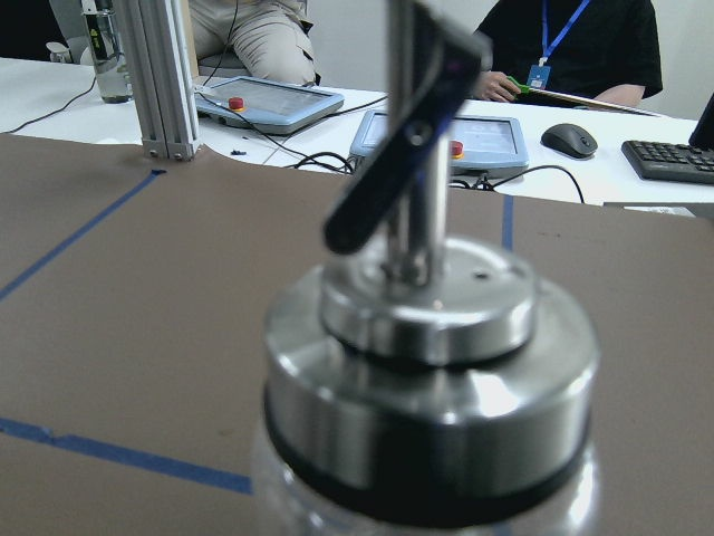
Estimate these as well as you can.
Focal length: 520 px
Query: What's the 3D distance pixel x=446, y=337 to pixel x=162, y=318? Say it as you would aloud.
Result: twelve inches
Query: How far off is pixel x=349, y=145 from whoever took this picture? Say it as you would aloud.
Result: thirty-seven inches
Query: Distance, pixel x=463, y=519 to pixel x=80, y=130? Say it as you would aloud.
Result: forty-two inches
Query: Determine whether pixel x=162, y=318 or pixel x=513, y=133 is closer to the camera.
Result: pixel x=162, y=318
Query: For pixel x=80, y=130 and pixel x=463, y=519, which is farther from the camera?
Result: pixel x=80, y=130
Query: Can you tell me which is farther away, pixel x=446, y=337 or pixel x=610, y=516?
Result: pixel x=610, y=516
